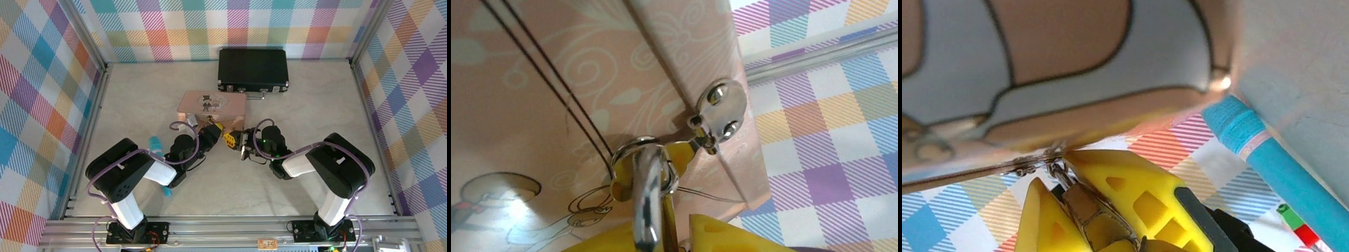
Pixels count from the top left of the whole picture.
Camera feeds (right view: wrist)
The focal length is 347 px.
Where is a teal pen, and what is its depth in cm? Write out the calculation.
Location: (1298, 199)
Edge pixels: (1303, 220), (1330, 193)
Span in the image = √((1330 - 1303)² + (220 - 193)²) = 38 px
Real span ≈ 3.3 cm
Depth = focal length · real span / span in the image = 347 · 3.3 / 38 = 30.1 cm
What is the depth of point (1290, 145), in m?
0.314
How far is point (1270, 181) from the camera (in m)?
0.317
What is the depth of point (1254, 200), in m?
0.663
